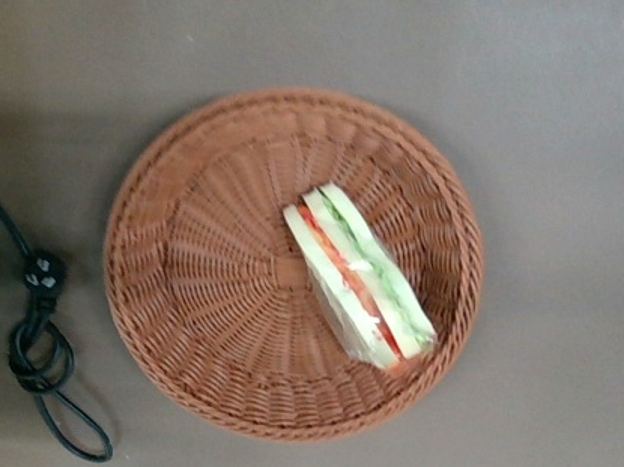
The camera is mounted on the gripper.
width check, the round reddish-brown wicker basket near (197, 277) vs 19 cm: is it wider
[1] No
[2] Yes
2
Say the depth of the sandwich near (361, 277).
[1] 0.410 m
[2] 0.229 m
1
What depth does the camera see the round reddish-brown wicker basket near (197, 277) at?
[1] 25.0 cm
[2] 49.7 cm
2
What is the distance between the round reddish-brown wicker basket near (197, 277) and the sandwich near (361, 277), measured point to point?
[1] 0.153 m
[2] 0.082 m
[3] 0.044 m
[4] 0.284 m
1
